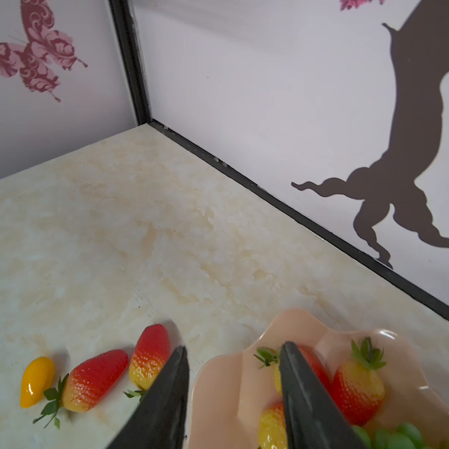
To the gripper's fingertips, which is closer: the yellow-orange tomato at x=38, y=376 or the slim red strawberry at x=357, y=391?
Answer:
slim red strawberry
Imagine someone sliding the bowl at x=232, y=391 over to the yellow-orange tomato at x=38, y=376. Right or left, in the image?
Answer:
left
